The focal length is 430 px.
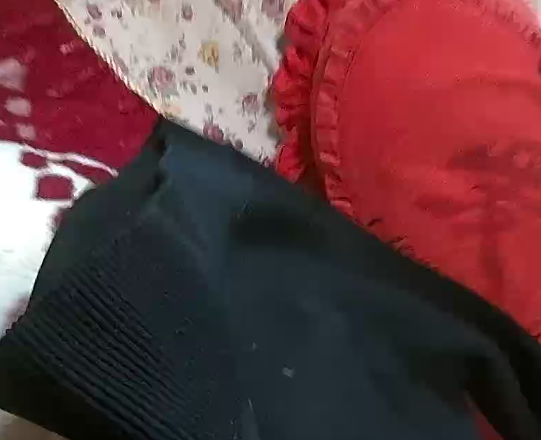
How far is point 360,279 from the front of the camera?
0.22 m

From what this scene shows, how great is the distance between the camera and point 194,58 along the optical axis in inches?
15.92

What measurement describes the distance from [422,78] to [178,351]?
0.944ft

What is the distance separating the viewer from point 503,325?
0.27 m

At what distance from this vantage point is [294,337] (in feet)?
0.56

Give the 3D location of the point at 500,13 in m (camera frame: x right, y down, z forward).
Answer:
(0.186, -0.172, 0.278)

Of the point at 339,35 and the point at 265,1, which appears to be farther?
the point at 265,1

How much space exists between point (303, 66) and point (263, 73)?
5.1 centimetres

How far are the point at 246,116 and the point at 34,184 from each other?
0.26 meters

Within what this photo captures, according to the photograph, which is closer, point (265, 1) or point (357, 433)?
point (357, 433)

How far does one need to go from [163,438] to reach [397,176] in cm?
29.6

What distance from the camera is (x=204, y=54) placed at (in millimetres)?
405

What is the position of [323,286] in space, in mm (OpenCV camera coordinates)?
(26, 31, 202)

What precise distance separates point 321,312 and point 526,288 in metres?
0.27

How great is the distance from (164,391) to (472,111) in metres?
0.31

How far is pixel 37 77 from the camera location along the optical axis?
10.16 inches

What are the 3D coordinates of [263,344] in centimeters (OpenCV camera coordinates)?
(-0.2, 4.8, 16.0)

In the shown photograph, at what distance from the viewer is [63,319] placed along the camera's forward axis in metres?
0.08

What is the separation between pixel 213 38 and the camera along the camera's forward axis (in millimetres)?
401

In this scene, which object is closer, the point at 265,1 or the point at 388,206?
the point at 388,206

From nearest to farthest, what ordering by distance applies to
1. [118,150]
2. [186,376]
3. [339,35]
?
[186,376] → [118,150] → [339,35]

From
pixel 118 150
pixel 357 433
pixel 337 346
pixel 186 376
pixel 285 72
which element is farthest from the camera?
pixel 285 72

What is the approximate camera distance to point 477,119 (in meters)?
0.30
